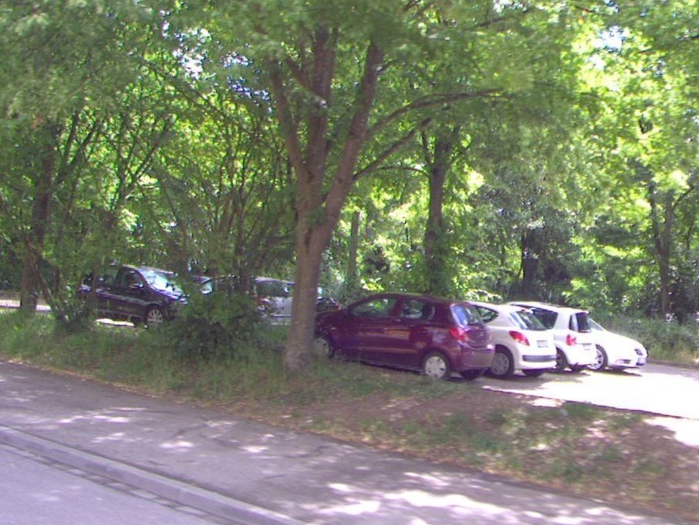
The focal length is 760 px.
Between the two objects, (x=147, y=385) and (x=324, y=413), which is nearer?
(x=324, y=413)

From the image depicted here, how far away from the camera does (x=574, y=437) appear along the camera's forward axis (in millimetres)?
8956

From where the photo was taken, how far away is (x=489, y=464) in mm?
8129

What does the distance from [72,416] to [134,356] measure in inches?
184

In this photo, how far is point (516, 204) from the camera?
36.5 m

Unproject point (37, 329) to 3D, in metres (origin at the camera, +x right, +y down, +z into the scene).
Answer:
(-5.86, 1.29, 15.78)

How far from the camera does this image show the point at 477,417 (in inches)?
389

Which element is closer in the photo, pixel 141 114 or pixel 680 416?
pixel 680 416

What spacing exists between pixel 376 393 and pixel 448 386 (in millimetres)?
1221

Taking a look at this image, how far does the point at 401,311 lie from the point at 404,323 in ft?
1.10

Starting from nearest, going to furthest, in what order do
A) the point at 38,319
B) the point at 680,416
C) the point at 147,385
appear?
1. the point at 680,416
2. the point at 147,385
3. the point at 38,319

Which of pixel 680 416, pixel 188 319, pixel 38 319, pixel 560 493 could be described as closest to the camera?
pixel 560 493

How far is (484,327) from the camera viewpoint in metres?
13.6

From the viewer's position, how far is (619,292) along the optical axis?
31.8 meters

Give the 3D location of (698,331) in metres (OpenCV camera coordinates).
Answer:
(13.27, 2.43, 27.17)

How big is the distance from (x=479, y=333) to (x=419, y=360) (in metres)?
1.19

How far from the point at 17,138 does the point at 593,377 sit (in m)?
12.4

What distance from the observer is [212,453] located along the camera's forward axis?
25.9ft

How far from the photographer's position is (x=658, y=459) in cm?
791

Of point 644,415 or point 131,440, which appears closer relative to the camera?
point 131,440

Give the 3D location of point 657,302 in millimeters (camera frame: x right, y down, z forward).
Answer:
(13344, 1557, 31388)

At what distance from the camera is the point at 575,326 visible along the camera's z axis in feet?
56.9

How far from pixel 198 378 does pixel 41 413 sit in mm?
3470
